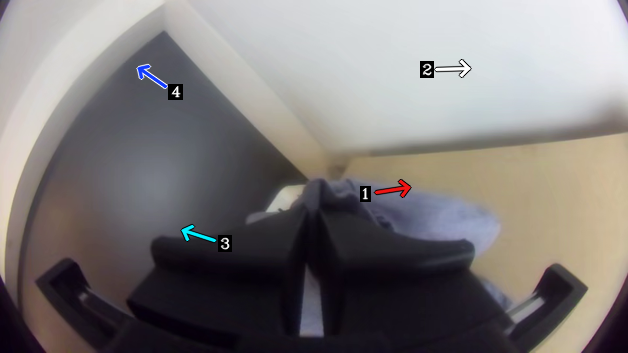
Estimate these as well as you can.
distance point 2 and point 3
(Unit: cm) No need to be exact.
166 centimeters.
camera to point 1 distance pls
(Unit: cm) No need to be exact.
54 centimeters.
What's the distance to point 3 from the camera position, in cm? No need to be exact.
125 centimeters.
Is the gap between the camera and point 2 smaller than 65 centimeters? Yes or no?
Yes.
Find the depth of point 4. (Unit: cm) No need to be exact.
112 centimeters.
